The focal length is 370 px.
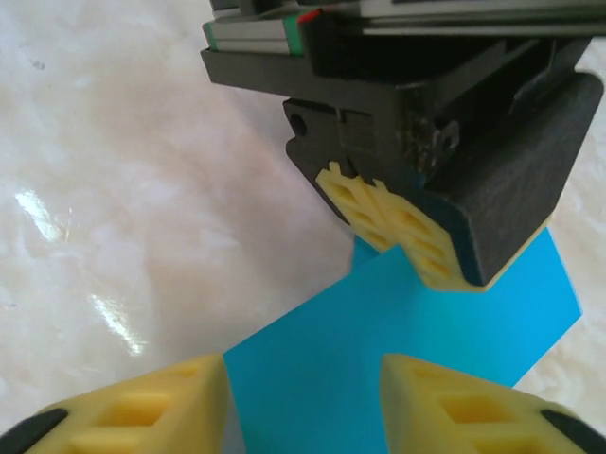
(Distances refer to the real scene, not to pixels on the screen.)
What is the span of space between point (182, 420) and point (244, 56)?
81 millimetres

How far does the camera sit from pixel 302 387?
111 millimetres

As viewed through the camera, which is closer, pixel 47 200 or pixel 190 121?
pixel 47 200

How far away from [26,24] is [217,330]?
141 millimetres

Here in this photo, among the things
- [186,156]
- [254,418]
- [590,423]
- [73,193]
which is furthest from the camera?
[590,423]

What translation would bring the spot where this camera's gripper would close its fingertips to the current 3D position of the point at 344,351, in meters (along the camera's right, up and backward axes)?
(0.012, -0.002, -0.023)

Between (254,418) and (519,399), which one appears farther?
(254,418)

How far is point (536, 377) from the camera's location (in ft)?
0.58

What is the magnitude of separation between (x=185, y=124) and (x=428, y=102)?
117 millimetres

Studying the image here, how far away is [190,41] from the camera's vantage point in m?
0.17

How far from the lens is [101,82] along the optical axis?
0.484 feet

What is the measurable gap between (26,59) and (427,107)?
0.504 feet

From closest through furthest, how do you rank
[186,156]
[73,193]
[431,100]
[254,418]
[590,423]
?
[431,100], [254,418], [73,193], [186,156], [590,423]

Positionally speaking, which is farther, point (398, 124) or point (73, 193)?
point (73, 193)

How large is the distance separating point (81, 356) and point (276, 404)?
0.205 ft

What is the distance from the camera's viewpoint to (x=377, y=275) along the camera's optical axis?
0.12 meters

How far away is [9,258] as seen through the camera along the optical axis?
0.382ft

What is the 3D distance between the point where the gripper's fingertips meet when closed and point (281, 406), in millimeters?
23

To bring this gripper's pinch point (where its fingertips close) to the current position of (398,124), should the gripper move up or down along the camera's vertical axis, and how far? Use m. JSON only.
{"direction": "up", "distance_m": 0.055}

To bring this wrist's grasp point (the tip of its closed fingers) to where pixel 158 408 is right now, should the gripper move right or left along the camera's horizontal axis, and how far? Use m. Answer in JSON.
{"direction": "left", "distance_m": 0.028}

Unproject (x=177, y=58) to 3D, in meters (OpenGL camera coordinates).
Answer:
(-0.056, 0.077, -0.164)

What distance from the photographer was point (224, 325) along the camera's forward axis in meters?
0.13

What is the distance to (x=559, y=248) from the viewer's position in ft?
0.70

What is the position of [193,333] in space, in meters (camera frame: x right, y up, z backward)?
(-0.038, -0.035, -0.129)

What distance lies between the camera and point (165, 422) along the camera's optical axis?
0.198ft

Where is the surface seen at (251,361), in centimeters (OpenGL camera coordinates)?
(-1.5, -3.7, -10.6)
